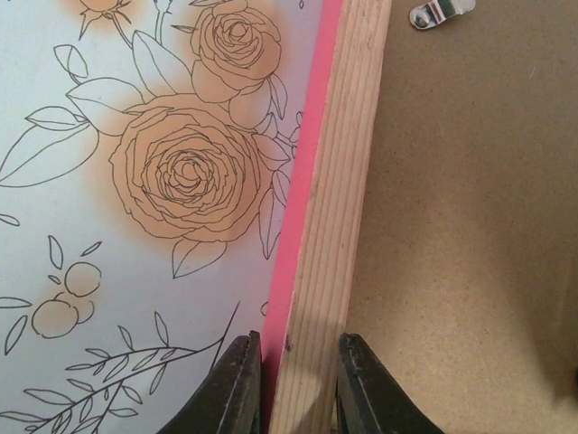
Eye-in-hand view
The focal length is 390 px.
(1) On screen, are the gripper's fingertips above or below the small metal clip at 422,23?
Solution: Below.
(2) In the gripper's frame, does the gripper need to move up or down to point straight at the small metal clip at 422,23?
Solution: Up.
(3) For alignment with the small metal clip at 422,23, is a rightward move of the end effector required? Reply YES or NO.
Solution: YES.
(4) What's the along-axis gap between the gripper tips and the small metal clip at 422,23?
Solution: 6.6 centimeters.
